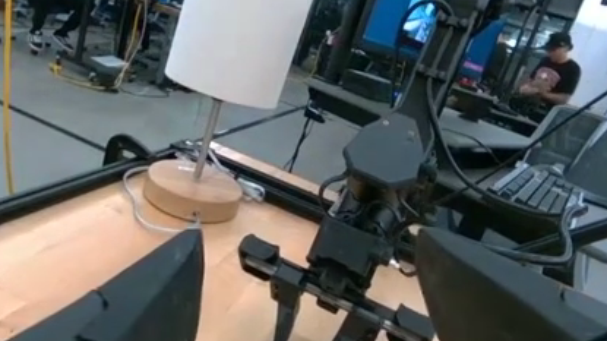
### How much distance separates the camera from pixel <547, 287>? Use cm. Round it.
That's 8 cm.

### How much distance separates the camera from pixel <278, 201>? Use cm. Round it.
That's 76 cm.

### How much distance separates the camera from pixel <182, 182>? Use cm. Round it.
That's 65 cm.

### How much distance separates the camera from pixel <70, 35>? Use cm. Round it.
That's 485 cm.

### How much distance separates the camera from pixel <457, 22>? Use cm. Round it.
That's 51 cm.

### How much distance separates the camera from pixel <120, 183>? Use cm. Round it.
That's 65 cm.

